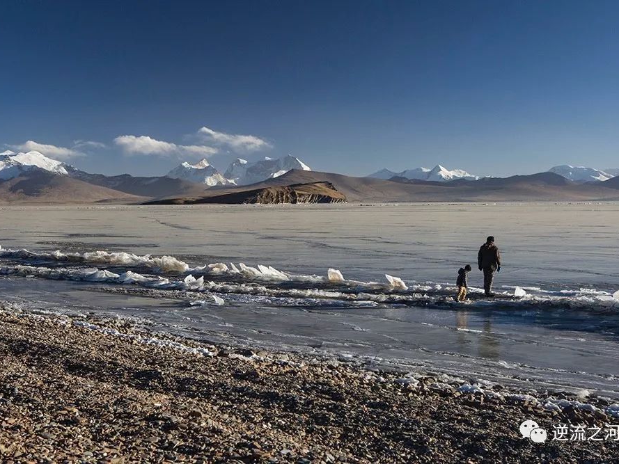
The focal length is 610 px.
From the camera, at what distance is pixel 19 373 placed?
643 cm

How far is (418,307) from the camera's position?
1214 cm

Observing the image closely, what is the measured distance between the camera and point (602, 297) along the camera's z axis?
12.2 meters

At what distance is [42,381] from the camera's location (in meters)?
6.13

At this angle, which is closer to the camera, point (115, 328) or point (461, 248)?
point (115, 328)

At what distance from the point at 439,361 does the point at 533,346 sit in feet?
6.15

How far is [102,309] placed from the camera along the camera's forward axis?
11.8 metres

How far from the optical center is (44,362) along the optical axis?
698cm

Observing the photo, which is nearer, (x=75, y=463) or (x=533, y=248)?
(x=75, y=463)

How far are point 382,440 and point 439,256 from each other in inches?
653

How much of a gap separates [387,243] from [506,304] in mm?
14343

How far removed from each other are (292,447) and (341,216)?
5754 centimetres

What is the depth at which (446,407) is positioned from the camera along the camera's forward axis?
19.3 feet

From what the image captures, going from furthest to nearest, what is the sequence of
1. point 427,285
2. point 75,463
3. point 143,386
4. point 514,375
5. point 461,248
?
point 461,248 → point 427,285 → point 514,375 → point 143,386 → point 75,463

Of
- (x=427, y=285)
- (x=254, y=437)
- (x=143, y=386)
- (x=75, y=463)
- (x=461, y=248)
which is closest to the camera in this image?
(x=75, y=463)

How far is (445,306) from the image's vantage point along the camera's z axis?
12.1 metres

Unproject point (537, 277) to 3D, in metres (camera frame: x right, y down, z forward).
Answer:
(5.90, 1.19, 16.02)

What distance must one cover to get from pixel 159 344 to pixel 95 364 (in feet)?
4.96

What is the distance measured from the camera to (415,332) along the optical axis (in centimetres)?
988

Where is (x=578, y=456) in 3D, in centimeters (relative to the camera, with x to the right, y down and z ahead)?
(210, 175, 483)

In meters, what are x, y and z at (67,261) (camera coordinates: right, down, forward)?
(-8.04, 0.97, 20.14)

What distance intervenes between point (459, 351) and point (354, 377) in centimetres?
222

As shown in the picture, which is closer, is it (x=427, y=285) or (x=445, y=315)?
(x=445, y=315)
